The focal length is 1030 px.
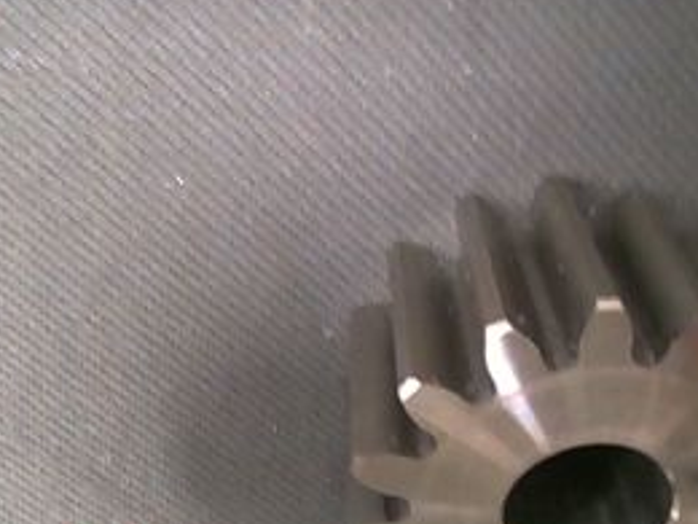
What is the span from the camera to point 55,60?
0.095 meters

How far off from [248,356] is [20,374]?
24 mm

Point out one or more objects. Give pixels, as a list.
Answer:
- smaller gear (586, 466)

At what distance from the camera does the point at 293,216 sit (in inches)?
4.04

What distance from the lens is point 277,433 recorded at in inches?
4.52

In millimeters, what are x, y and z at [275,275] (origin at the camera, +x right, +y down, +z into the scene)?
(-7, 1, 106)

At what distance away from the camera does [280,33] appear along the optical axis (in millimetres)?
94

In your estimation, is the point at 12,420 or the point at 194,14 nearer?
the point at 194,14

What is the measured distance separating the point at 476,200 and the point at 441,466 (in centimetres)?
2.7

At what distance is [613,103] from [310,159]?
0.096 ft

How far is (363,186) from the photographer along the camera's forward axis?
0.101 meters

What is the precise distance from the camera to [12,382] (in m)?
0.111

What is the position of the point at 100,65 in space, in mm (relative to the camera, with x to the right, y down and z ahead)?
(-22, -18, 95)

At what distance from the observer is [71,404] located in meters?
0.112

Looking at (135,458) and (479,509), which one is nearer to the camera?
(479,509)

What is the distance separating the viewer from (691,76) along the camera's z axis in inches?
3.77
